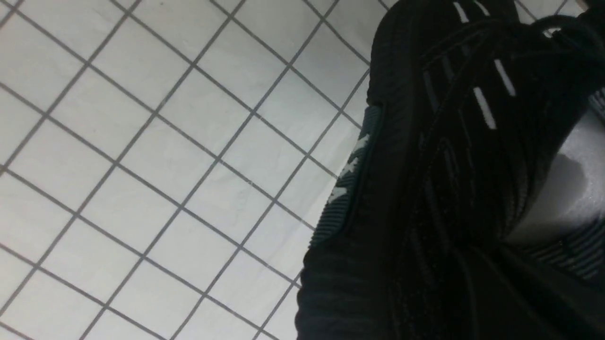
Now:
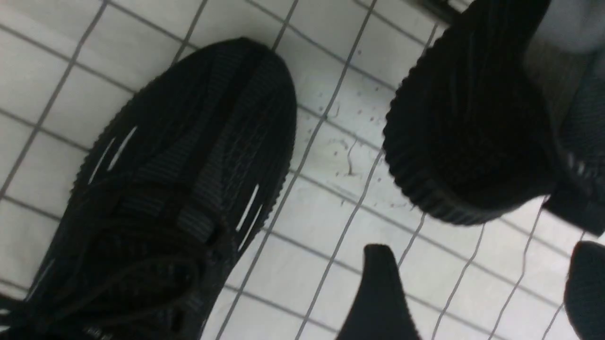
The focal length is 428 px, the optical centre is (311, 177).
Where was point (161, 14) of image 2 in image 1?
out of view
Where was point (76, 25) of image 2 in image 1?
out of view
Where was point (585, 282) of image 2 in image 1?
on the gripper
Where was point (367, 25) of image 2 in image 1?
out of view
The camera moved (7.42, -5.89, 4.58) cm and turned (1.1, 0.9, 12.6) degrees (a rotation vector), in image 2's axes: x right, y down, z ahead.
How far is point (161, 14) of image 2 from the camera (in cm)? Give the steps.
Match in image 1: out of view, so can't triangulate
Depth by eye ≈ 25.3 cm
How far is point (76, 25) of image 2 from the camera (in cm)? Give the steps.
Match in image 1: out of view, so can't triangulate
Depth by eye ≈ 24.1 cm
